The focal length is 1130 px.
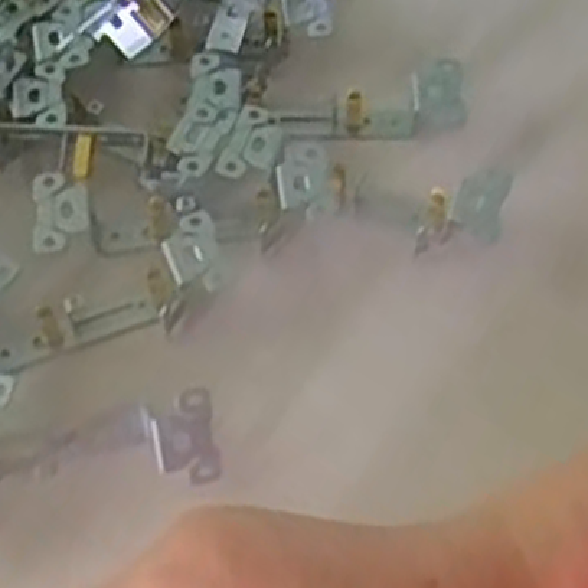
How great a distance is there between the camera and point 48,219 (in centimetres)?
40.3

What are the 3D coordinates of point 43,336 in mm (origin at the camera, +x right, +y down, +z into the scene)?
(-87, 14, 404)

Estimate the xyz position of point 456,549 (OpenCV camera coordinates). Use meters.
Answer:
(0.039, 0.061, 0.275)

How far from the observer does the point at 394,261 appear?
417mm

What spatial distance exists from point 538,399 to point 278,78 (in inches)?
6.62

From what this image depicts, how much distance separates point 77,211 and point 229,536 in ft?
0.581

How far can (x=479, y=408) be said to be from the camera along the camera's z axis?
399 mm

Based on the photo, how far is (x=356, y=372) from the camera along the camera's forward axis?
1.309ft

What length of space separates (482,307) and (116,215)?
0.471ft

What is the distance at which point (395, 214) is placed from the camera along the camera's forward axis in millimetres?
433

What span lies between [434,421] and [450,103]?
0.406 ft

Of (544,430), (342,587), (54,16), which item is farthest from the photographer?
(54,16)

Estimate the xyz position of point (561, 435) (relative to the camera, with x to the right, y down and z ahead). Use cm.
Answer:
(9.4, 5.0, 39.5)

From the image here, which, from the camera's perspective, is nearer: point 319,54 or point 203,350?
point 203,350

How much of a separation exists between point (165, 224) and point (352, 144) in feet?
0.270

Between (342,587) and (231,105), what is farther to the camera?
(231,105)

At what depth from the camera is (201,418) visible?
369mm

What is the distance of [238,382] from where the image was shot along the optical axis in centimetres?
39.6

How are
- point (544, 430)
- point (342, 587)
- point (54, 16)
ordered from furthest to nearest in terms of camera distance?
point (54, 16) → point (544, 430) → point (342, 587)

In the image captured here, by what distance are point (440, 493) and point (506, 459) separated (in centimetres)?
2.7

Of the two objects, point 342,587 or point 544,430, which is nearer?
point 342,587

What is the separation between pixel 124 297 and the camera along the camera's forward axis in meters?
0.414

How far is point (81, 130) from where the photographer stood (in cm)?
41.9
